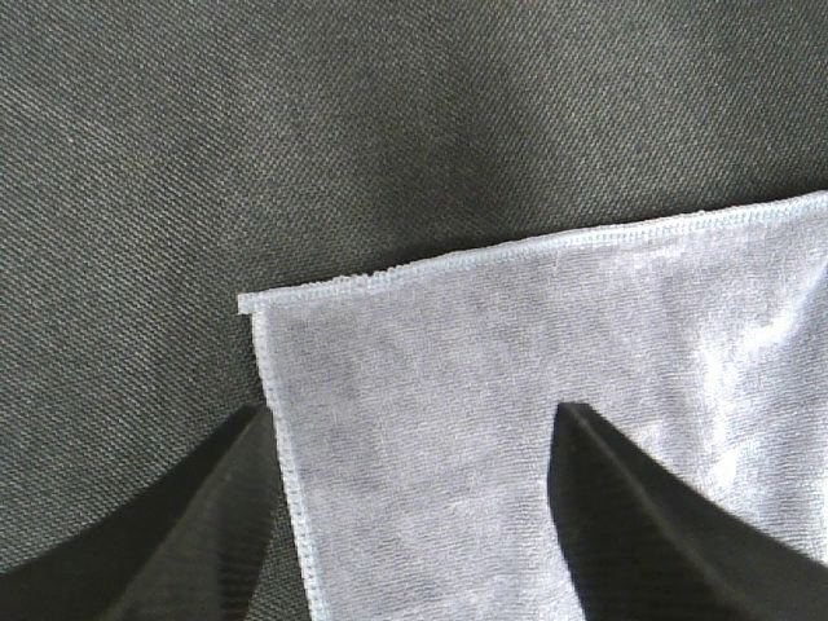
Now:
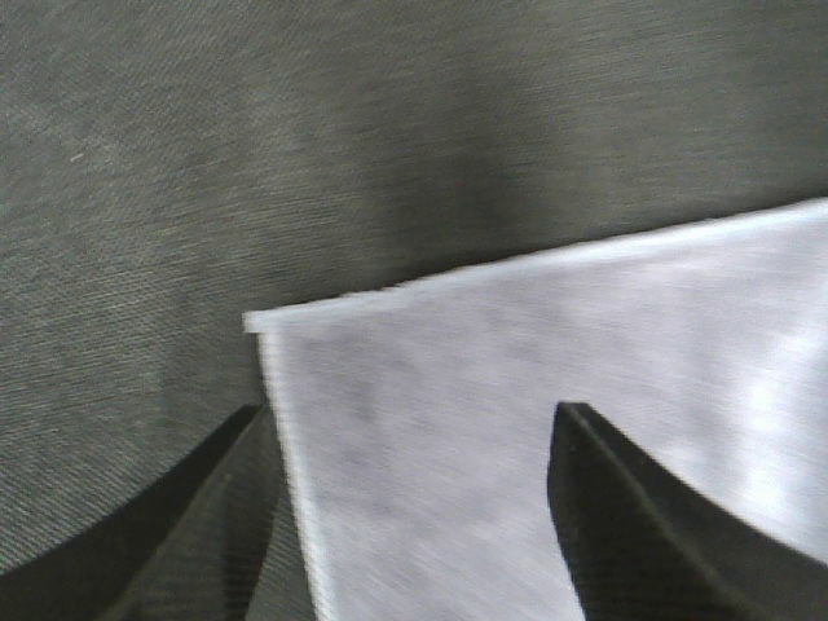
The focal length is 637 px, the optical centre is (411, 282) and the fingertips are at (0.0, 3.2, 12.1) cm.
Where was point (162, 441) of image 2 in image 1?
[152, 418]
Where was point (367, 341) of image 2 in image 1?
[353, 323]
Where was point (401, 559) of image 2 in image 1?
[383, 530]
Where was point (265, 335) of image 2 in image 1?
[256, 317]
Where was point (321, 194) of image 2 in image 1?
[312, 179]
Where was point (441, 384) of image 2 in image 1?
[423, 365]
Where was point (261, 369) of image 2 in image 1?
[251, 349]
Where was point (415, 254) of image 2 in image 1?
[405, 239]
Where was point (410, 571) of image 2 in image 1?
[392, 542]
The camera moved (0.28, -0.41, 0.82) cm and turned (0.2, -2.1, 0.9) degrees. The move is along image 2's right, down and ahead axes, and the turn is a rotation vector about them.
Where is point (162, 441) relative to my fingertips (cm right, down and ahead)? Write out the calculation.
Same point in image 1: (152, 418)
Lens distortion: small
With the camera's turn undone = (152, 418) rotated by (-0.2, 2.1, -0.9) degrees = (181, 422)
Shift in x = 181 − 162 = 19 px
Pixels from centre = 181 − 411 = -230 px
Depth = (focal length × move right − pixels from centre × move ahead) ÷ shift = (637 × 0.28 − (-230) × 0.82) ÷ 19 = (178.36 − (-188.6)) ÷ 19 = 366.96 ÷ 19 = 19.3 cm
Right of the camera = (x − centre x) × depth ÷ focal length = (162 − 411) × 19.3 ÷ 637 = -7.5 cm
Down from the camera = (y − centre y) × depth ÷ focal length = (441 − 282) × 19.3 ÷ 637 = 4.8 cm
Offset = (right, down, depth) − fingertips = (-7.5, 4.8, 19.3) − (0.0, 3.2, 12.1) = (-7.5, 1.6, 7.2) cm
Between the fingers? no
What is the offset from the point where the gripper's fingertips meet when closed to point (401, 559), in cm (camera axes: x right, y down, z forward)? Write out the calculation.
Same point in image 1: (383, 530)
Lens distortion: small
With the camera's turn undone = (383, 530) rotated by (-0.2, 2.1, -0.9) degrees = (410, 533)
Shift in y = 533 − 559 = -26 px
Pixels from centre = 533 − 282 = 251 px
Depth = (focal length × move down − pixels from centre × move ahead) ÷ shift = (637 × (-0.41) − 251 × 0.82) ÷ (-26) = (-261.17 − 205.82) ÷ (-26) = -466.99 ÷ (-26) = 18.0 cm
Right of the camera = (x − centre x) × depth ÷ focal length = (401 − 411) × 18.0 ÷ 637 = -0.3 cm
Down from the camera = (y − centre y) × depth ÷ focal length = (559 − 282) × 18.0 ÷ 637 = 7.8 cm
Offset = (right, down, depth) − fingertips = (-0.3, 7.8, 18.0) − (0.0, 3.2, 12.1) = (-0.3, 4.6, 5.9) cm
Between the fingers? no
